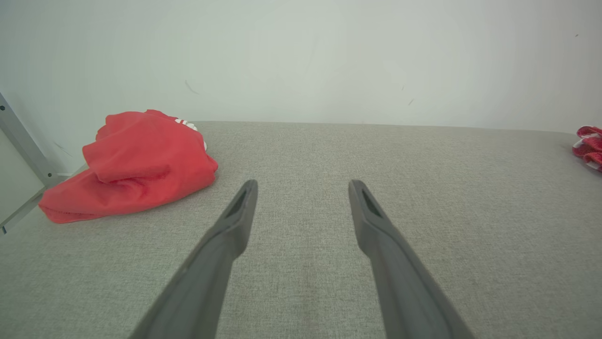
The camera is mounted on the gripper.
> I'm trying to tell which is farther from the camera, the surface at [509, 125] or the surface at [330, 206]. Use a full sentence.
Comparing the surface at [509, 125] with the surface at [330, 206], the object at greater depth is the surface at [509, 125].
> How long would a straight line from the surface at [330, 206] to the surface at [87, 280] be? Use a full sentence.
As the crow flies, the surface at [330, 206] to the surface at [87, 280] is 22.3 centimeters.
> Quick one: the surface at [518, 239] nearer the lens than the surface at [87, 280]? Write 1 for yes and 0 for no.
0
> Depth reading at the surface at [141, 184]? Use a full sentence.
Relative to the camera, the surface at [141, 184] sits at a depth of 23.1 centimeters.
